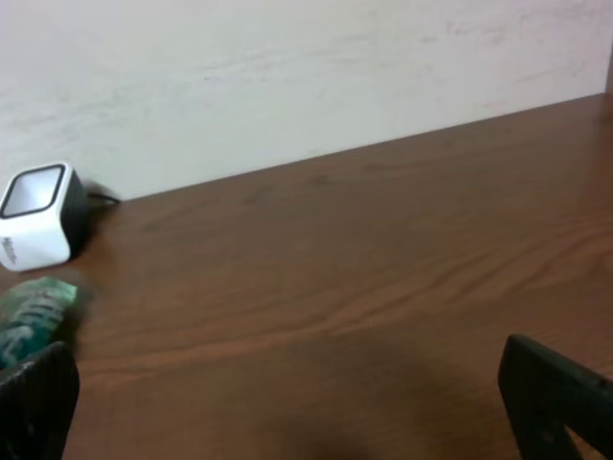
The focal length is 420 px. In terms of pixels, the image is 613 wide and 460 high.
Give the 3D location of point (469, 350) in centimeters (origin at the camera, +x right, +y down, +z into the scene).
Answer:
(10.8, 8.0, 28.1)

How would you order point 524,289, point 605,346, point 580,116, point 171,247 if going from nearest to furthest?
point 605,346, point 524,289, point 171,247, point 580,116

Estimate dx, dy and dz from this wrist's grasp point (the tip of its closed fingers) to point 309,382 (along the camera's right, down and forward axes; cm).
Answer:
(0.8, 6.8, 18.4)

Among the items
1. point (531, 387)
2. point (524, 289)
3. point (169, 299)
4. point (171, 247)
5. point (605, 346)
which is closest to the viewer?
point (531, 387)

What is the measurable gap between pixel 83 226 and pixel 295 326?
347 mm

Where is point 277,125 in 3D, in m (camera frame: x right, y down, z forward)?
(-0.040, -0.141, 0.561)

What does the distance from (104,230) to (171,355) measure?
0.894ft

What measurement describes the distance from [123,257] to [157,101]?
0.680 feet

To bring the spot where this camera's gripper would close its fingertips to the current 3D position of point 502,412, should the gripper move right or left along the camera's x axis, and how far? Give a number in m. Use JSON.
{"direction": "right", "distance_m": 0.118}

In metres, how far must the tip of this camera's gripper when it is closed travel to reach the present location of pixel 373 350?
0.211

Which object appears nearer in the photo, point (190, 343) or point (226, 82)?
point (190, 343)

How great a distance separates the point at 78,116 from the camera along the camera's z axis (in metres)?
0.515

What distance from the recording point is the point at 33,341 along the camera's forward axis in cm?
33.0

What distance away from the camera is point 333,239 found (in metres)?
0.417

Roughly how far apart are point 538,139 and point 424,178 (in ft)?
0.530

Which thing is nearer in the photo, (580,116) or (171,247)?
(171,247)

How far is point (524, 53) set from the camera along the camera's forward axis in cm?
56.4

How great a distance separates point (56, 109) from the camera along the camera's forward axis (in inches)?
19.94

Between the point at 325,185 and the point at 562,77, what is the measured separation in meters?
0.375

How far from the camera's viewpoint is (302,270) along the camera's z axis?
383 millimetres

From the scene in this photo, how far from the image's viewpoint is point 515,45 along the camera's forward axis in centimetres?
55.7

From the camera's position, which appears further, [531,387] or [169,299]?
[169,299]

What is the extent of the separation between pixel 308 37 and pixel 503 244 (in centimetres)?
33.4

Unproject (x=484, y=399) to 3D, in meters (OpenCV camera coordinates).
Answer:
(0.105, 0.100, 0.250)

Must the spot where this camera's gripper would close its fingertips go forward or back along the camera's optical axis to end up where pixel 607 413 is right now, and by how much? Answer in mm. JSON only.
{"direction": "back", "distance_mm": 26}

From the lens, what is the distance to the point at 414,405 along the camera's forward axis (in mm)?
253

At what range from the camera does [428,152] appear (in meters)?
0.549
